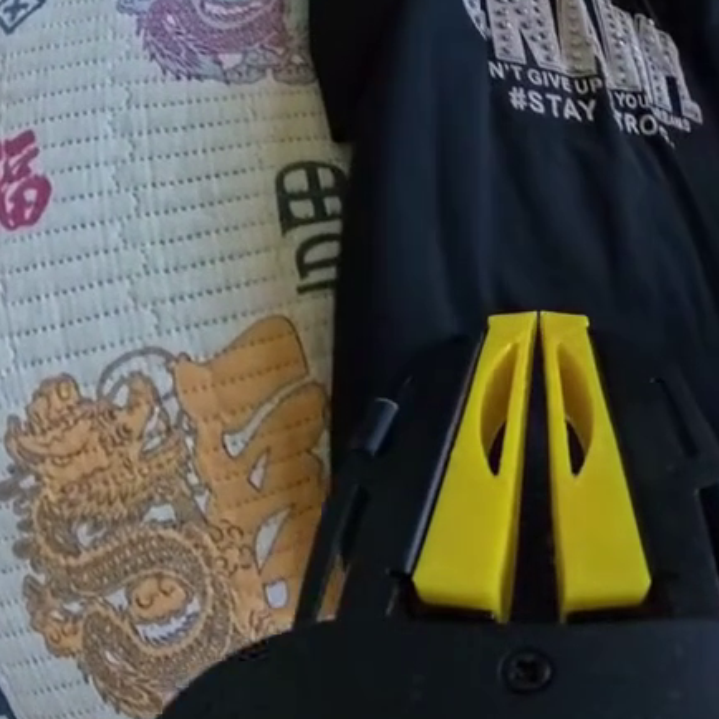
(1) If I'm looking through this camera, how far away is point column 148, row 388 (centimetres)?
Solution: 25.9 cm
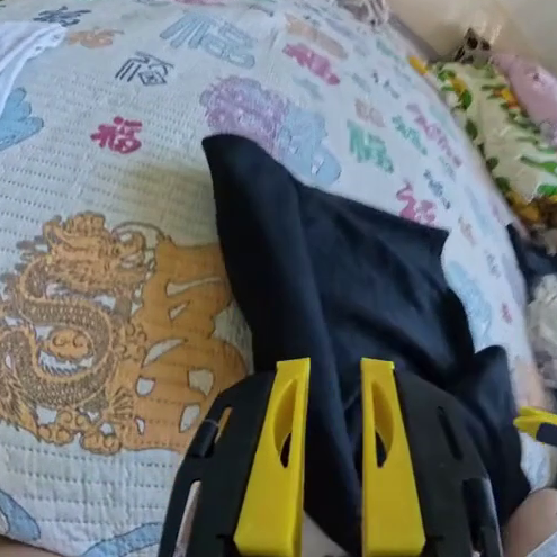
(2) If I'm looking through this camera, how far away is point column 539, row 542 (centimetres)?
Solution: 32.7 cm
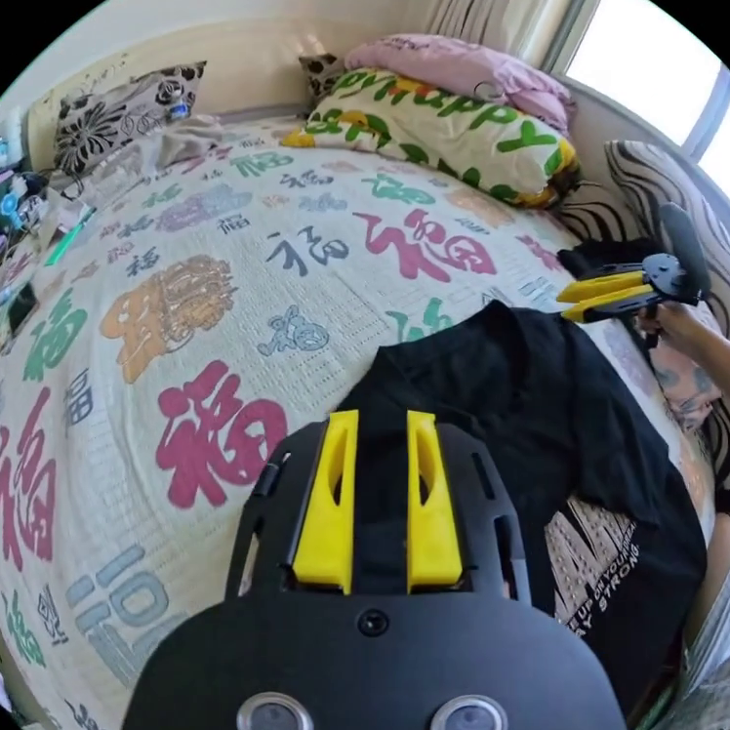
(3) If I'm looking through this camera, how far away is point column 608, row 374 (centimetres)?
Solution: 37.1 cm
